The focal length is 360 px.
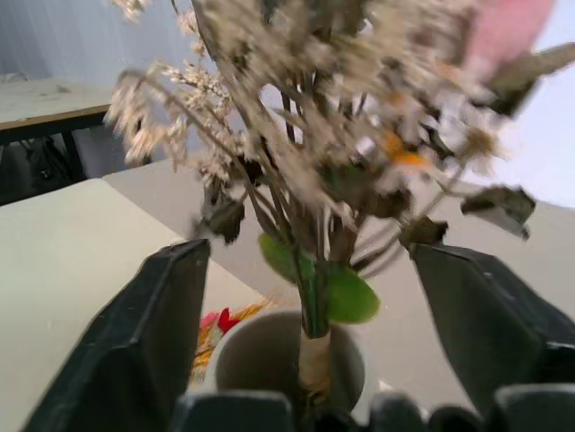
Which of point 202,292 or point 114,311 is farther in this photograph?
point 202,292

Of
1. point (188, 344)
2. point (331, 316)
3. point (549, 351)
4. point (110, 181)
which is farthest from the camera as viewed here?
point (110, 181)

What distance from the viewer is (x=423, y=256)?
0.105m

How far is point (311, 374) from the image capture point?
152mm

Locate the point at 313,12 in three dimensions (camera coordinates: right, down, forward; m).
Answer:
(0.006, -0.044, 0.078)

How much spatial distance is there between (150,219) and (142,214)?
2.5cm

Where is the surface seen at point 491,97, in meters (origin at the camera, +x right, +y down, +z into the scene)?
(0.057, -0.033, 0.101)

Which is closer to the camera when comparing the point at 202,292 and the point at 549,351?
the point at 549,351

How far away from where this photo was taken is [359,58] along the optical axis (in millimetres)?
78

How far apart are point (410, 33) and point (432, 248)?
5.5 cm

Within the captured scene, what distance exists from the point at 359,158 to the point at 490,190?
5.4cm

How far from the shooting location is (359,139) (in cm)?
8.7

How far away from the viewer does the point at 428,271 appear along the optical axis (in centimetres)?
10.0

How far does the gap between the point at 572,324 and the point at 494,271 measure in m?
0.015

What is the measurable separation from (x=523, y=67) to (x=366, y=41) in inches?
1.88

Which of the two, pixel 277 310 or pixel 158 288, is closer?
pixel 158 288

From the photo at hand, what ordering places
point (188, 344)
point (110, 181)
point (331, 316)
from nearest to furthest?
point (188, 344) < point (331, 316) < point (110, 181)

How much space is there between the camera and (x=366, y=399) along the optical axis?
12.7 centimetres

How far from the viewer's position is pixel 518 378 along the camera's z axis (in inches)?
2.52

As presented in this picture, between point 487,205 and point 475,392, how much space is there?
0.193 ft

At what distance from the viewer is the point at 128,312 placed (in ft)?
0.203

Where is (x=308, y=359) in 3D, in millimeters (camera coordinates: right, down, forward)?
(9, 60, 150)

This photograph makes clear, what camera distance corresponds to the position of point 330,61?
0.080 m
